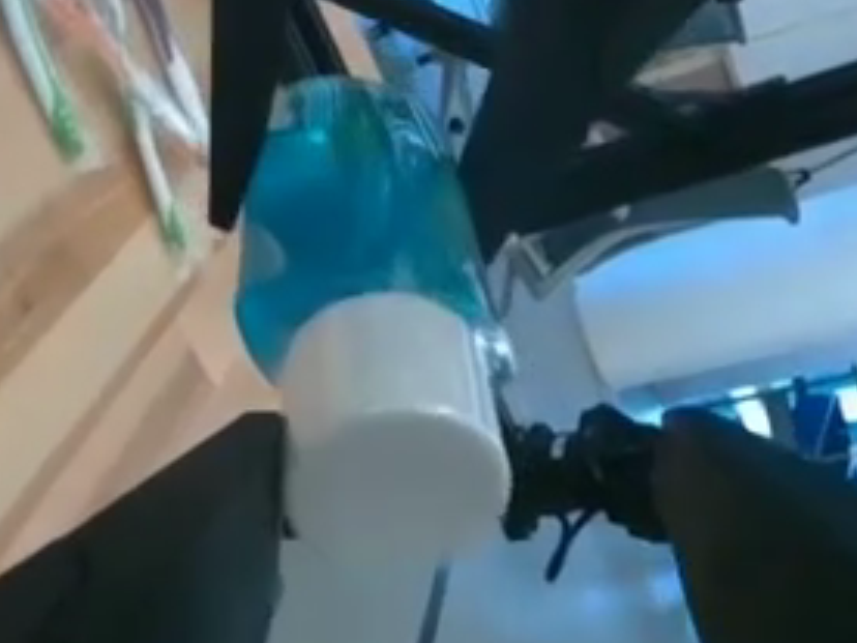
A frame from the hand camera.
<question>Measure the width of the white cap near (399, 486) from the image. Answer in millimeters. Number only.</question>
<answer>20</answer>
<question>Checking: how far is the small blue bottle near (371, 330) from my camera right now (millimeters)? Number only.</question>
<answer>105</answer>
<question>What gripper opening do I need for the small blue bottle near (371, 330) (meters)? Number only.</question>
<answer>0.029</answer>
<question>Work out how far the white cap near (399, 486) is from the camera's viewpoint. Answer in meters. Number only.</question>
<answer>0.099</answer>
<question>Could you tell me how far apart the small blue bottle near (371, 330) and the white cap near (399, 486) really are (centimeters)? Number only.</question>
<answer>1.6</answer>
